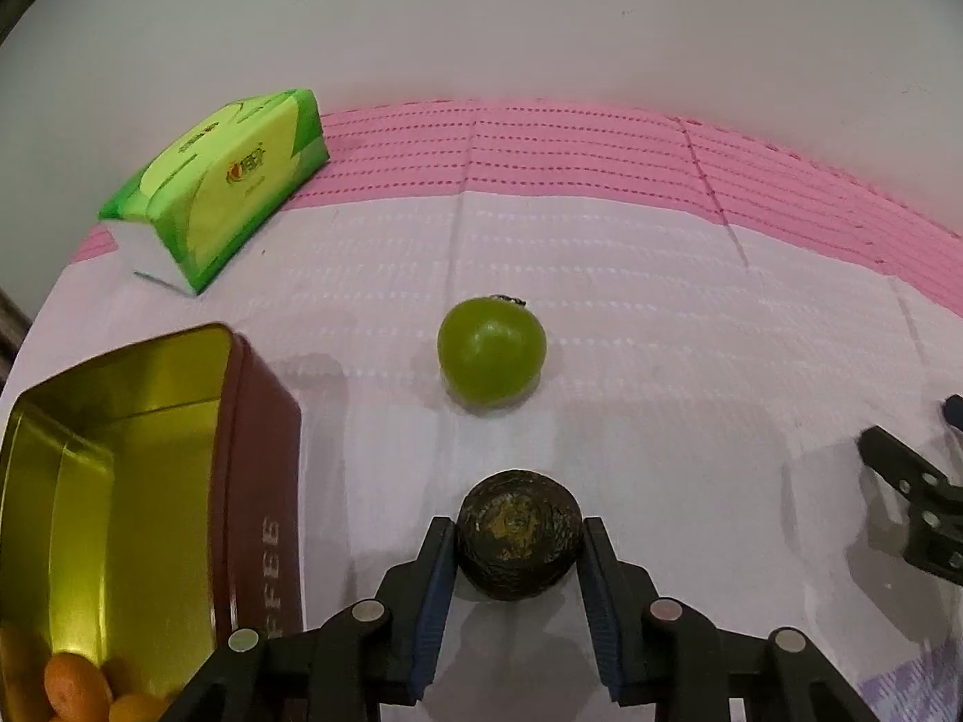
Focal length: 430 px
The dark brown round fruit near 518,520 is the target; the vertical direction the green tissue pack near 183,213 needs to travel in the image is down.
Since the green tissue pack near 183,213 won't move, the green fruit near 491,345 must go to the left in the image to meet it.
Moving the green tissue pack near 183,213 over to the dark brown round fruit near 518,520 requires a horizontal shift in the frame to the right.
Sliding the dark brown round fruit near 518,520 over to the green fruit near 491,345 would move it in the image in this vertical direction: up.
